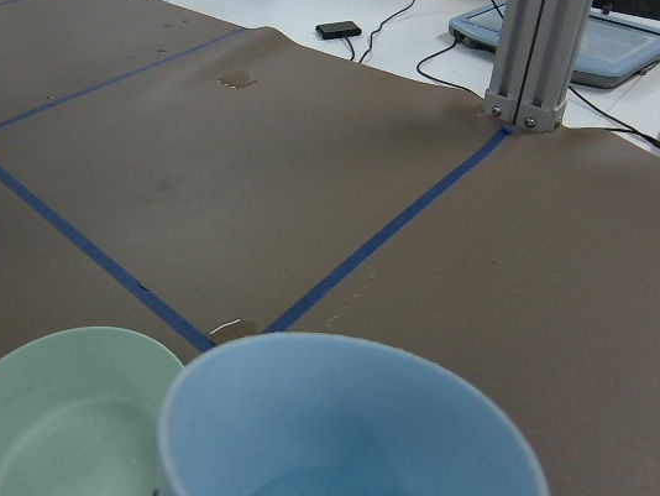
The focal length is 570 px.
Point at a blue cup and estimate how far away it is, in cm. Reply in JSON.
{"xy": [277, 414], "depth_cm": 18.0}
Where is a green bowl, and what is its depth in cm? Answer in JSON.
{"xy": [59, 418], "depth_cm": 30.9}
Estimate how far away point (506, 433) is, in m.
0.165
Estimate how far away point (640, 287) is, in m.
0.374
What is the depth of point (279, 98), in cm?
62.2
